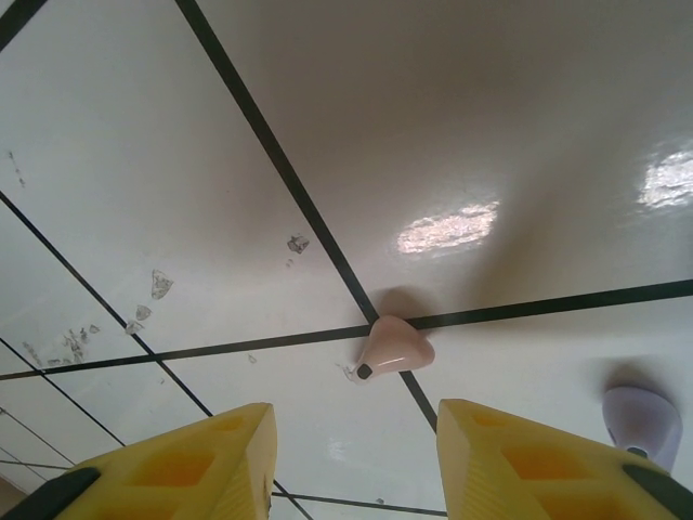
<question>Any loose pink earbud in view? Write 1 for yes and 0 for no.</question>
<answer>1</answer>
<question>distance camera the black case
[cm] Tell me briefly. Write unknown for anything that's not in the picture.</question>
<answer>unknown</answer>
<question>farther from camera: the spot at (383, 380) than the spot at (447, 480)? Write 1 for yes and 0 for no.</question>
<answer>1</answer>
